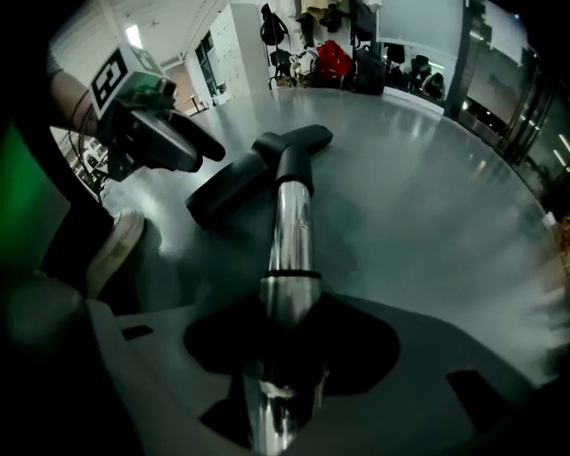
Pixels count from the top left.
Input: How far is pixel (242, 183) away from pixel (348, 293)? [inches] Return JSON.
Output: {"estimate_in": 6.8}
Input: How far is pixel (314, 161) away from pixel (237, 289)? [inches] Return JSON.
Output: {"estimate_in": 8.2}
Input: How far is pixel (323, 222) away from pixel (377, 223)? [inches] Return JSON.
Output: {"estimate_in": 2.6}
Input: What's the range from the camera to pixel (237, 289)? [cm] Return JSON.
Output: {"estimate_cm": 12.1}
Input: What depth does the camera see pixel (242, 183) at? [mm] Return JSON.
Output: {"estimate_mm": 161}
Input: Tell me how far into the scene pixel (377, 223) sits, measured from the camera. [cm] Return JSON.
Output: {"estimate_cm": 14.4}
